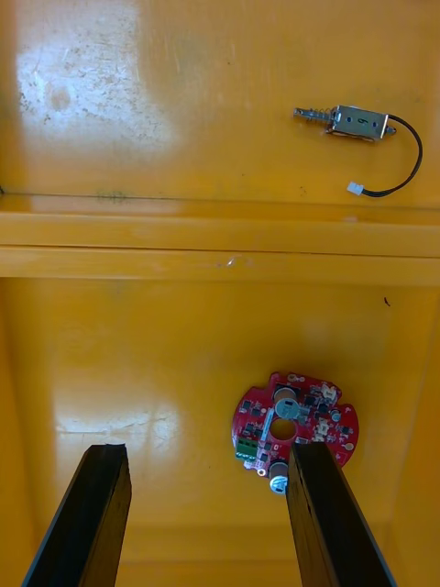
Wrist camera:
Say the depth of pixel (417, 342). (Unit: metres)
0.260
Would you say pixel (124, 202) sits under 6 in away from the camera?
No.
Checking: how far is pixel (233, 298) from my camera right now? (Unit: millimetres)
245
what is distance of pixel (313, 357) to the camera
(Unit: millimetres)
260
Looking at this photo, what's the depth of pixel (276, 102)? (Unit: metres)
0.213
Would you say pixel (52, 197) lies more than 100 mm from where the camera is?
Yes.
